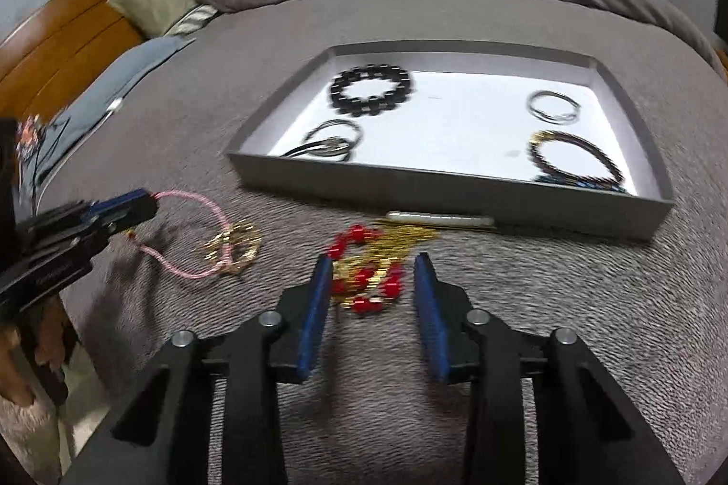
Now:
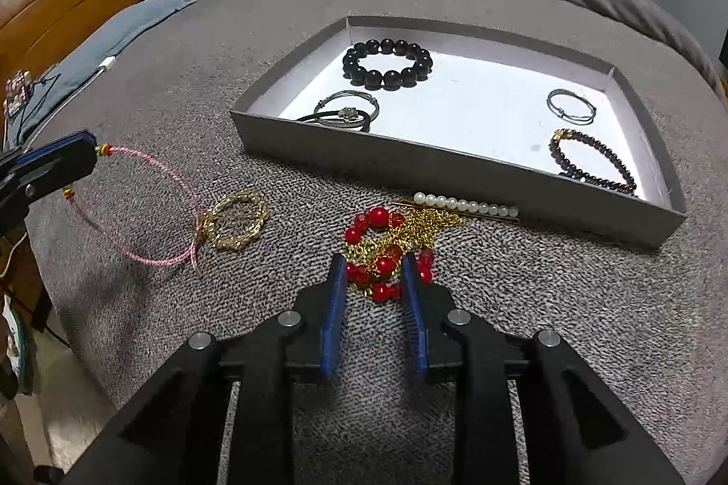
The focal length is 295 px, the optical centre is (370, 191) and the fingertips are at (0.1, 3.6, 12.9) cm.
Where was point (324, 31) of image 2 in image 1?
[310, 64]
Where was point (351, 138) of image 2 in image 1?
[333, 168]
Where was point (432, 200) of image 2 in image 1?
[407, 217]
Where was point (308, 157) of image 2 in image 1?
[297, 187]
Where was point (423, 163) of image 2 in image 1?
[400, 184]
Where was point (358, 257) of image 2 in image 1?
[338, 272]
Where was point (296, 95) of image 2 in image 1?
[287, 128]
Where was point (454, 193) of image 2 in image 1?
[430, 209]
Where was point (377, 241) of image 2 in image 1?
[357, 257]
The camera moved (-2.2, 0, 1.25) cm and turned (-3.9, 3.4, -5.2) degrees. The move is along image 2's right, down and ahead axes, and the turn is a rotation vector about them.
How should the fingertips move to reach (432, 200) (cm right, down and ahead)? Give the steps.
Same point in image 1: (407, 217)
Lens distortion: small
Without the rotation = (407, 217) rotated by (3.9, -3.4, 5.2) degrees = (388, 199)
Parallax in x = 388 - 432 = -44 px
Pixels from centre = 388 - 370 = 18 px
Depth = (focal length * move right - pixels from centre * move ahead) / parallax = (295 * (-2.2) - 18 * 1.25) / (-44) = (-649 - 22.5) / (-44) = -671.5 / (-44) = 15.3 cm
Right of the camera = (x - centre x) * depth / focal length = (432 - 370) * 15.3 / 295 = 3.2 cm
Down from the camera = (y - centre y) * depth / focal length = (200 - 191) * 15.3 / 295 = 0.5 cm
Offset = (right, down, depth) - fingertips = (3.2, 0.5, 15.3) - (0.1, 3.6, 12.9) = (3.1, -3.1, 2.4) cm
Between the fingers? no
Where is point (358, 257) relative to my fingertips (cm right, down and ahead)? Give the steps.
Same point in image 1: (338, 272)
Lens distortion: small
Without the rotation = (338, 272) rotated by (3.9, -3.4, 5.2) degrees = (315, 247)
Parallax in x = 315 - 358 = -43 px
Pixels from centre = 315 - 370 = -55 px
Depth = (focal length * move right - pixels from centre * move ahead) / parallax = (295 * (-2.2) - (-55) * 1.25) / (-43) = (-649 - (-68.75)) / (-43) = -580.25 / (-43) = 13.5 cm
Right of the camera = (x - centre x) * depth / focal length = (358 - 370) * 13.5 / 295 = -0.5 cm
Down from the camera = (y - centre y) * depth / focal length = (257 - 191) * 13.5 / 295 = 3.0 cm
Offset = (right, down, depth) - fingertips = (-0.5, 3.0, 13.5) - (0.1, 3.6, 12.9) = (-0.6, -0.6, 0.6) cm
Between the fingers? maybe
